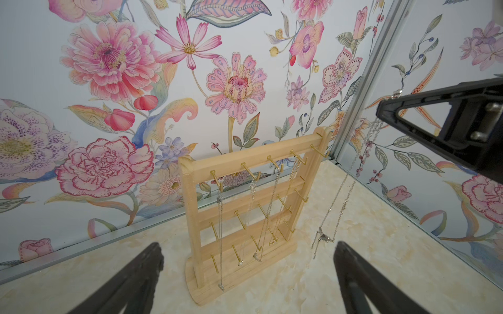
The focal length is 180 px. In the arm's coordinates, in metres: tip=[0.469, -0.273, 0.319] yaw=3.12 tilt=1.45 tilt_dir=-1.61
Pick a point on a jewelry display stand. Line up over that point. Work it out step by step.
Jewelry display stand: at (231, 162)
Going straight down, the gripper lands: below the picture
Gap right in the picture ≈ -0.019 m
Gap up in the picture ≈ 0.120 m
Picture right, in the arm's axes = (cos(yaw), sin(yaw)) = (cos(3.12), sin(3.12)) = (-1.000, 0.022)
Picture up, in the arm's axes = (-sin(yaw), cos(yaw)) = (-0.022, -1.000)
Move = gap right × picture right + gap up × picture up = -0.019 × (-1.000, 0.022) + 0.120 × (-0.022, -1.000) = (0.016, -0.120) m
Target = tip + move = (0.469, -0.273) + (0.016, -0.120) = (0.485, -0.393) m
Distance to move = √(0.016² + (-0.120)²) = 0.121 m
Lined up to begin with (within 0.02 m)? 0.121 ≥ 0.02, so no
